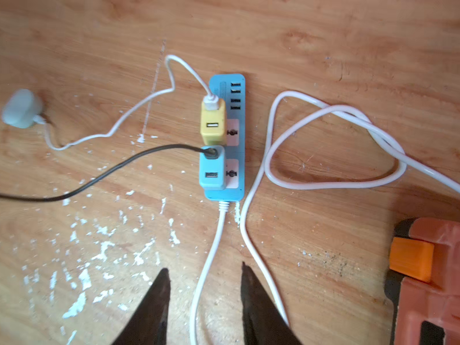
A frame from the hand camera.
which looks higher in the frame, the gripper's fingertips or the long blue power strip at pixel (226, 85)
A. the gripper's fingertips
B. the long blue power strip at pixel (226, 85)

B

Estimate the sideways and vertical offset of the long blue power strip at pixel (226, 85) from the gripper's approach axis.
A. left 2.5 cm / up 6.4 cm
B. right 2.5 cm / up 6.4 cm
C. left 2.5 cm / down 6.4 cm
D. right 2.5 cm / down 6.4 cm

B

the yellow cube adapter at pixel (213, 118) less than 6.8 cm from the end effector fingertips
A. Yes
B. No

B

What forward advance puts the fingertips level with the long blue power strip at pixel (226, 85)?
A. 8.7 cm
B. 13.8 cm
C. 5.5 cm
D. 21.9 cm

D

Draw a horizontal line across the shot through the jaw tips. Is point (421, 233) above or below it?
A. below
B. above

B

